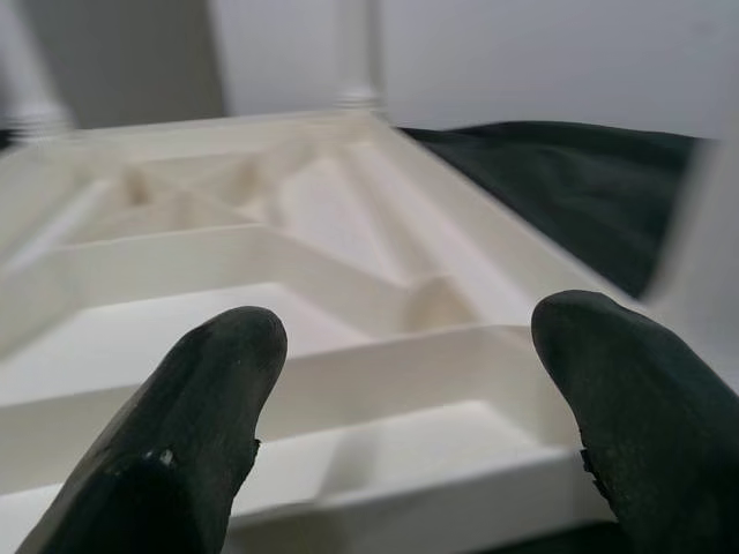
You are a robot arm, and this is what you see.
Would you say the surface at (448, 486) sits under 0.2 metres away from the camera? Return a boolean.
True

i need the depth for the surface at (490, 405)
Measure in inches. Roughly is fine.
6 inches

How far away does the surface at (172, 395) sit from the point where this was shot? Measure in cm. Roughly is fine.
6 centimetres

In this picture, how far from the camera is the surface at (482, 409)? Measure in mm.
159 millimetres

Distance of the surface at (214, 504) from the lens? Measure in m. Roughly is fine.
0.07 metres

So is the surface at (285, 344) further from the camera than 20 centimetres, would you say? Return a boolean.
False

